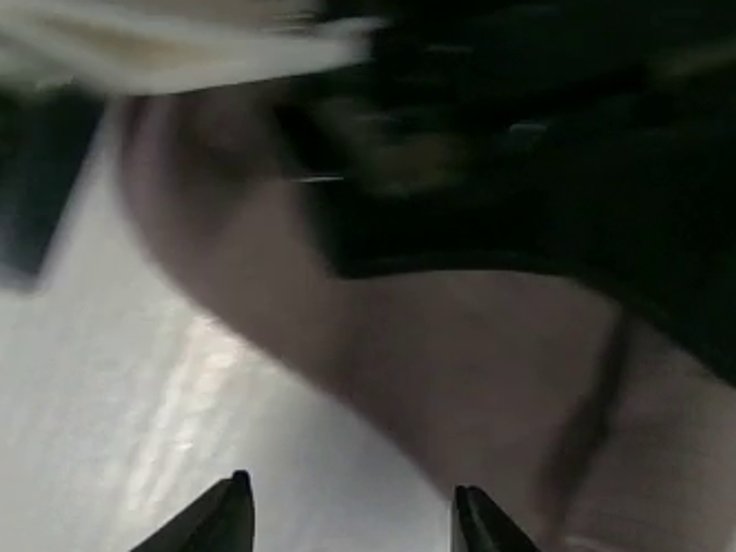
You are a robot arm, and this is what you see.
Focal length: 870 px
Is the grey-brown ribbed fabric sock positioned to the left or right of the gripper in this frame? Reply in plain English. From what I can see, right.
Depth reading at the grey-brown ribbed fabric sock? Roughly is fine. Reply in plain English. Maybe 9 inches.
